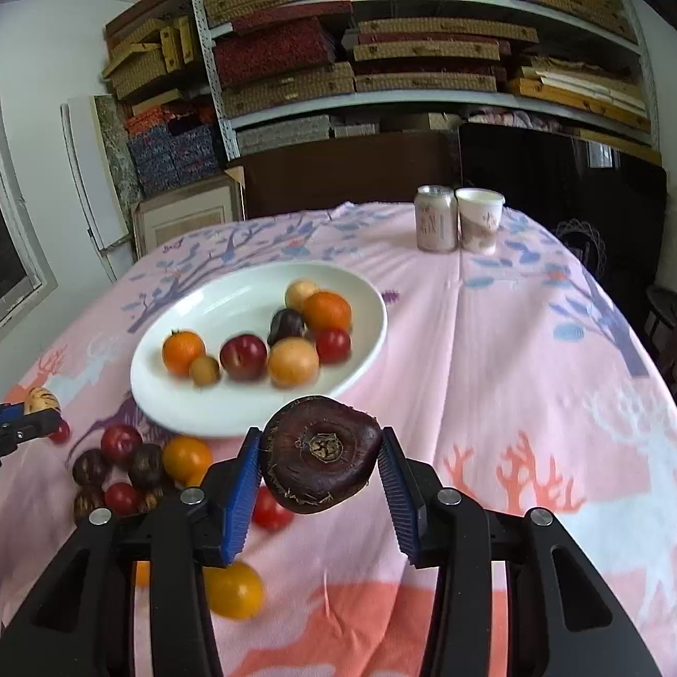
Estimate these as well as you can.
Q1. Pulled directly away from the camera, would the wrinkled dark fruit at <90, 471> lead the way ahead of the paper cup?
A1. No.

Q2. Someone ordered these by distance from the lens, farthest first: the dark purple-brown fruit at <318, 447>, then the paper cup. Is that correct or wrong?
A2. Wrong.

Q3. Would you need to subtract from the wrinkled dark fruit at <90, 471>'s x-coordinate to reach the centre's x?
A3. No.

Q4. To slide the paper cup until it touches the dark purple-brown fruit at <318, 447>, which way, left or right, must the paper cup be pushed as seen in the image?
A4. Left.

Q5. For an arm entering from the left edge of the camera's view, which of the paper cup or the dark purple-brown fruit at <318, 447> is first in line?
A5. The dark purple-brown fruit.

